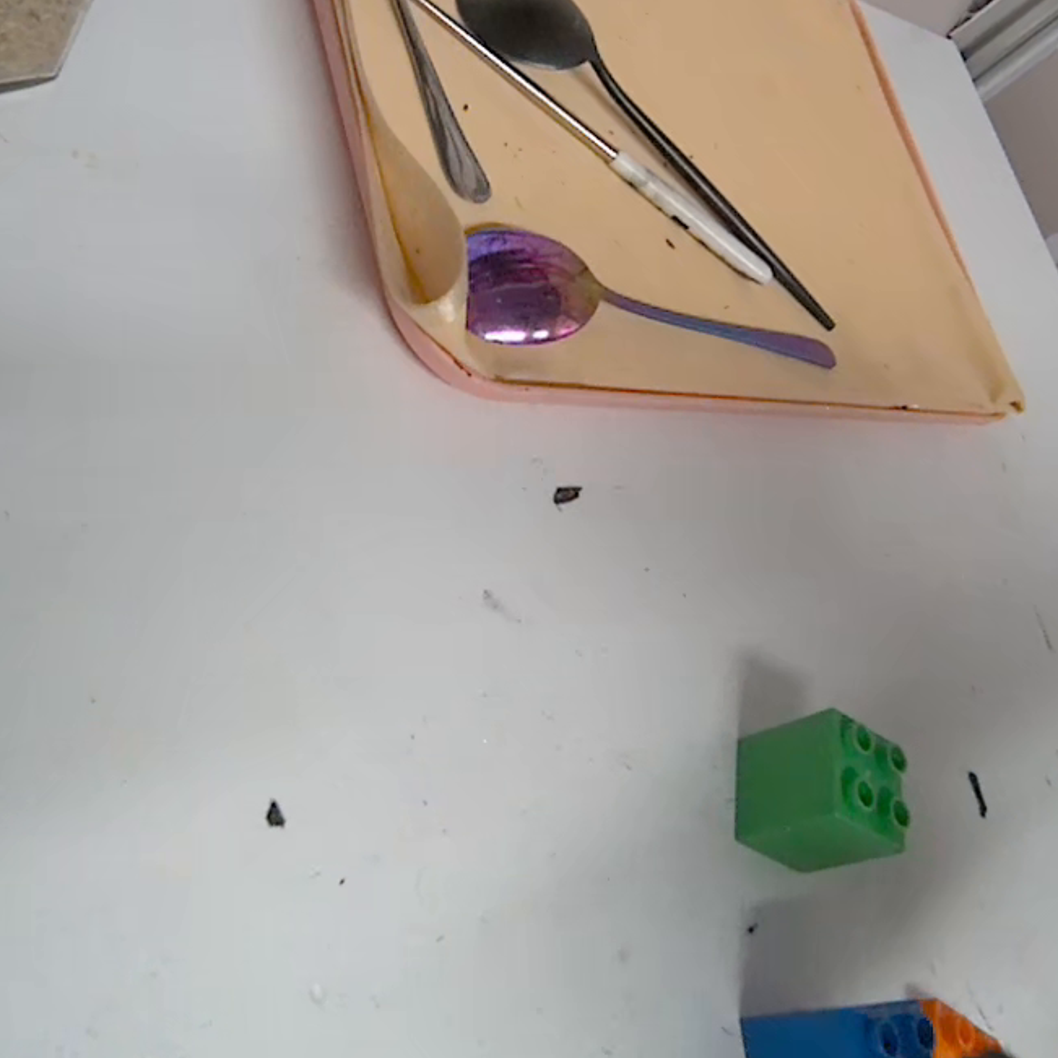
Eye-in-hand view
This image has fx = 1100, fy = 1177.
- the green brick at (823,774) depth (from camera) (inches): 12.6
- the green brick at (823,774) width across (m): 0.048
